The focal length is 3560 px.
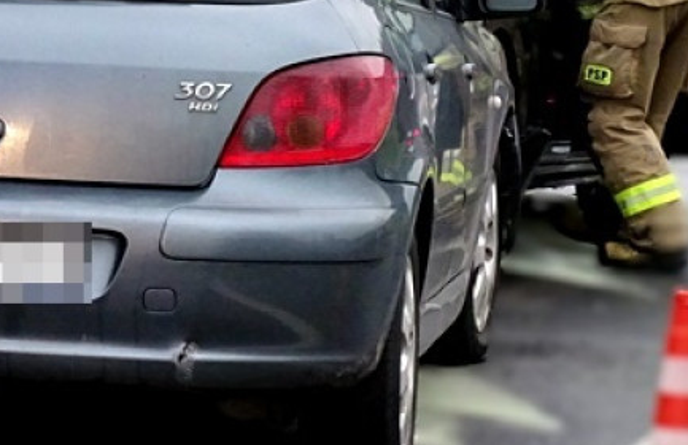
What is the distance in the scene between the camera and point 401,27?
2766mm

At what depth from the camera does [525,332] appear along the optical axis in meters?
13.0

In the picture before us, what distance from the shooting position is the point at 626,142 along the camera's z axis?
2.12 metres

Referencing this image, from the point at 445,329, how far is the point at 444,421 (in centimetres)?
892

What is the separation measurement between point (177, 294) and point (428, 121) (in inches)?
50.2

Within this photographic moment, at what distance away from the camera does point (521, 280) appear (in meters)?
15.8

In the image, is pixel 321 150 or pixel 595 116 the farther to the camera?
pixel 321 150

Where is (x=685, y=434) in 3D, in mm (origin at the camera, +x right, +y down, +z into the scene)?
(874, 543, 9119)

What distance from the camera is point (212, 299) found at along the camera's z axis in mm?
3961

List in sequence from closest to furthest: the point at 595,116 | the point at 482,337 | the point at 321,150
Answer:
the point at 595,116
the point at 482,337
the point at 321,150

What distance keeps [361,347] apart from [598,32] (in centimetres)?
143

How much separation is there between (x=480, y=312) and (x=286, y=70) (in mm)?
380

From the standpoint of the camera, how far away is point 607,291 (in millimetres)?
14070

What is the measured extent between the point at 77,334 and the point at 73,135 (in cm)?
49

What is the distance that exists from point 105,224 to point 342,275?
0.27 meters

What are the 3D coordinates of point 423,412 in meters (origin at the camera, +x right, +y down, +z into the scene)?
(0.25, 0.59, 11.03)

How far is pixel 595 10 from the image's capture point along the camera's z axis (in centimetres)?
219

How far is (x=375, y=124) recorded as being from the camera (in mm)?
2882

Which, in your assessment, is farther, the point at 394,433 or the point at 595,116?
the point at 394,433

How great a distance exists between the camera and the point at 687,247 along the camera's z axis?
212 cm

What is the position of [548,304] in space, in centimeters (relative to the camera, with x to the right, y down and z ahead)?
(79, 32, 1380)

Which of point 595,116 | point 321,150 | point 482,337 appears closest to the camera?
point 595,116

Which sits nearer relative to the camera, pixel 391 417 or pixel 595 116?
pixel 595 116
